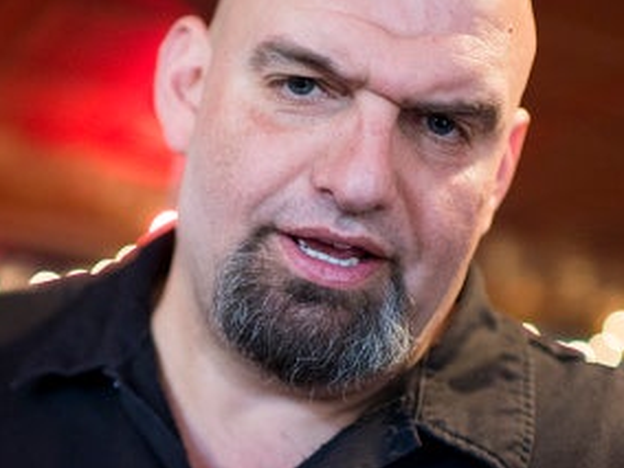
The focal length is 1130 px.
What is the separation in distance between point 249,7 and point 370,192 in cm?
30

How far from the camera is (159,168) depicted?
604cm

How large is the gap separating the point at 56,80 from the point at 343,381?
3946 millimetres

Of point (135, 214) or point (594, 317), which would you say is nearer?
point (135, 214)

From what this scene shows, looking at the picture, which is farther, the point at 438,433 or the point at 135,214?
the point at 135,214

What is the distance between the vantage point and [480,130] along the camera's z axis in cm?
128

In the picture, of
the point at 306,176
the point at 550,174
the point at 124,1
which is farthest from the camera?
the point at 550,174

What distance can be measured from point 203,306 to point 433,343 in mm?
294

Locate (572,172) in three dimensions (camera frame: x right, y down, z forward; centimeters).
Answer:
(126, -30, 550)

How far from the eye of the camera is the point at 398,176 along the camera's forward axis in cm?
122

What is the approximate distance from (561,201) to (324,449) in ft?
16.3

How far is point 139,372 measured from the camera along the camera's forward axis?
54.6 inches

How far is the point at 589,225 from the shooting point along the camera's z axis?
6459 millimetres

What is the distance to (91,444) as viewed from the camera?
1.33 metres

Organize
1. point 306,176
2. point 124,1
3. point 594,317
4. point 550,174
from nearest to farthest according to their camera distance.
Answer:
point 306,176 < point 124,1 < point 550,174 < point 594,317

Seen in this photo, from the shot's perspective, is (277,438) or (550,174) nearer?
(277,438)

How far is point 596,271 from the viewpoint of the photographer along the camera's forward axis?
761cm

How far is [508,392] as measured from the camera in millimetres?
1356

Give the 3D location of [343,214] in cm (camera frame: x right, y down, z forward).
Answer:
(3, -2, 120)

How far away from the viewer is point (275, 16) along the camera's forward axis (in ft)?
4.26

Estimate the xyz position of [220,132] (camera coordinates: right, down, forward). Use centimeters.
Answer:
(-11, -12, 131)

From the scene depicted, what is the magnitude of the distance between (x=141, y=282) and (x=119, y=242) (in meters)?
4.77

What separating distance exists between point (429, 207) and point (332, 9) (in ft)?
0.79
